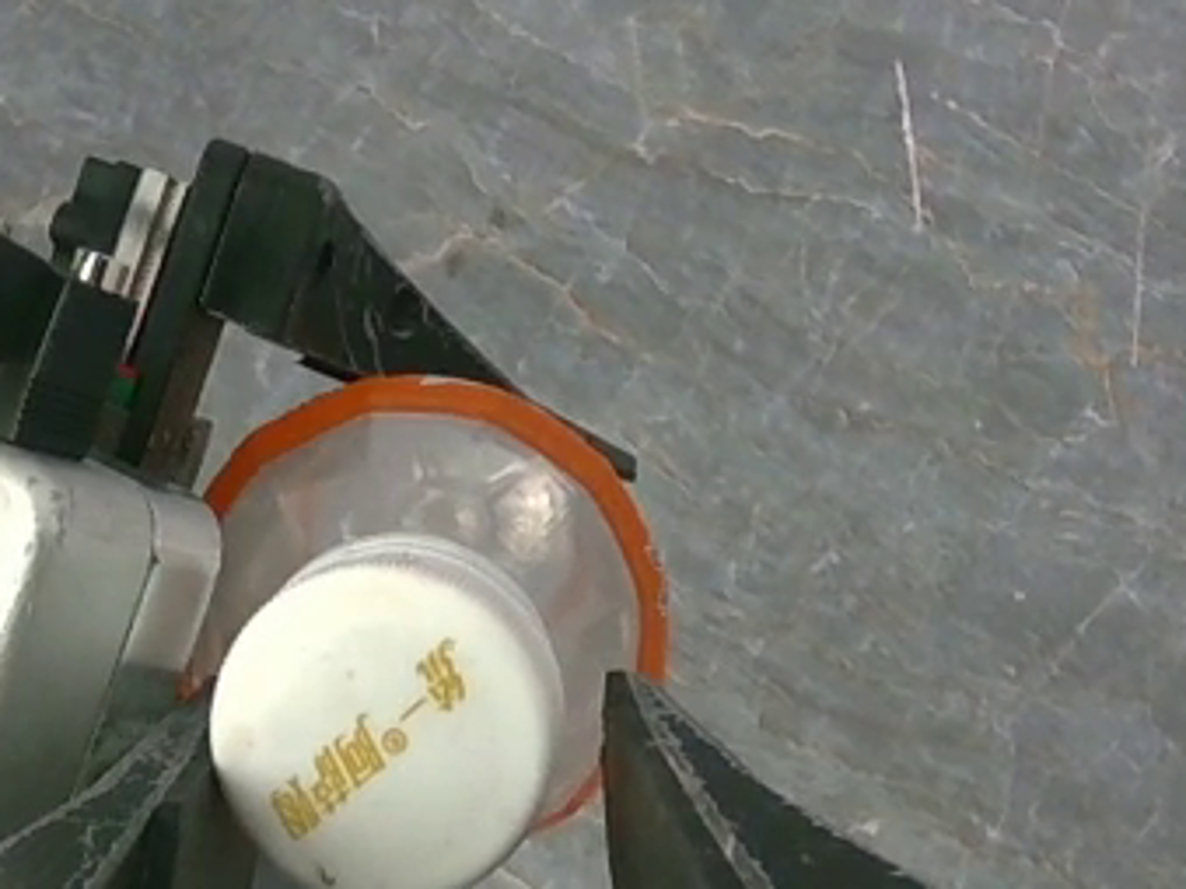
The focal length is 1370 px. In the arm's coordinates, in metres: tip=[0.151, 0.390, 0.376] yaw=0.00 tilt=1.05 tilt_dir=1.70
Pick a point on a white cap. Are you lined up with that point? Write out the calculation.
White cap: pixel (390, 698)
Going straight down, the gripper lands at: (431, 697)
Gap right in the picture ~ 0.004 m
Gap up in the picture ~ -0.001 m
Picture right, in the arm's axes = (cos(yaw), sin(yaw)) = (cos(0.00), sin(0.00)) = (1.000, 0.000)
Picture up, in the arm's axes = (-sin(yaw), cos(yaw)) = (0.000, 1.000)
Move = gap right * picture right + gap up * picture up = 0.004 * (1.000, 0.000) + (-0.001) * (0.000, 1.000) = (0.004, -0.001) m
Goal = tip + move = (0.151, 0.390) + (0.004, -0.001) = (0.155, 0.389) m
Length of the move = sqrt(0.004**2 + (-0.001)**2) = 0.004 m
Lined up (within 0.02 m)? 0.004 < 0.02, so yes
